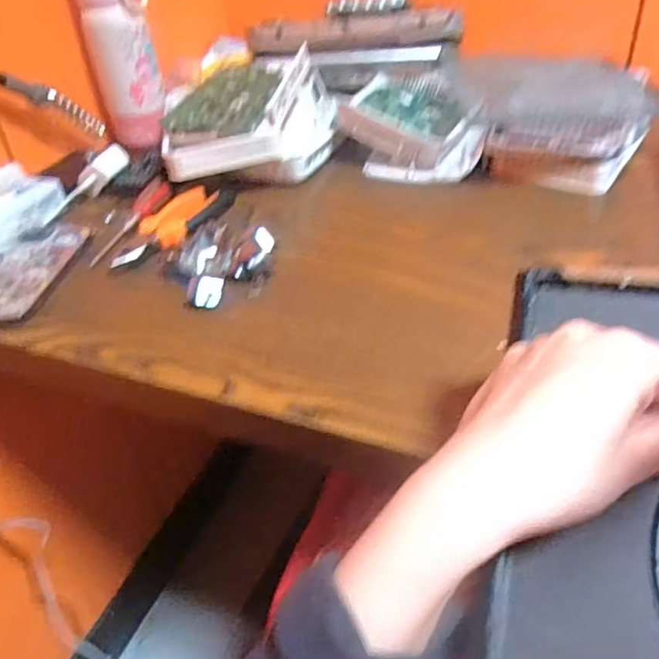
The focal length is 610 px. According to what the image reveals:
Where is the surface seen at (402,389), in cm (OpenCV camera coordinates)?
(4.8, 4.0, 39.9)

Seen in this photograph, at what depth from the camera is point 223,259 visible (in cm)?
51.9

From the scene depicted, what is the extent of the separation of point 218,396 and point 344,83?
51.8cm

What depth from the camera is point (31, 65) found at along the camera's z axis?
0.637 m

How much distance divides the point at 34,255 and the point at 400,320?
0.332 metres

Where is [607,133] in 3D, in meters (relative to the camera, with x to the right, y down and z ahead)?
(0.250, -0.177, 0.547)

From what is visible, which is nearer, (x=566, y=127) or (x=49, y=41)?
(x=566, y=127)

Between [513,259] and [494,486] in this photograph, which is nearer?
[494,486]

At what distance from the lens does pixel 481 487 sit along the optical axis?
220 millimetres

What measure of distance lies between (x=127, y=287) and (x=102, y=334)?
57mm

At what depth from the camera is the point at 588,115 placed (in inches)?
21.62

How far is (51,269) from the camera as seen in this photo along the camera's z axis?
52.3 centimetres

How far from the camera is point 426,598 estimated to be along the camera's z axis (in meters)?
0.217

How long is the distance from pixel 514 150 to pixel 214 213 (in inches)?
11.66

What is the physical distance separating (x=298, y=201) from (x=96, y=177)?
0.211m

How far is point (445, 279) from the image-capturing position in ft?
1.594

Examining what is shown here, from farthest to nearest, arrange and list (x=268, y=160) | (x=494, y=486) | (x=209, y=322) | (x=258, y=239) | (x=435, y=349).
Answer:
(x=268, y=160) > (x=258, y=239) > (x=209, y=322) > (x=435, y=349) > (x=494, y=486)

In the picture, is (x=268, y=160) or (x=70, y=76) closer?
(x=268, y=160)

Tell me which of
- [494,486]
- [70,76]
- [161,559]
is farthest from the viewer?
[161,559]

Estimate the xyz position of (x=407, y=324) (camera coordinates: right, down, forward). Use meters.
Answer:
(0.058, -0.003, 0.451)

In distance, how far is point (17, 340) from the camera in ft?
1.511

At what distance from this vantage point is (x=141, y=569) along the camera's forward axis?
39.91 inches

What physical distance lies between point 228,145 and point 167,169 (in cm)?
6.4
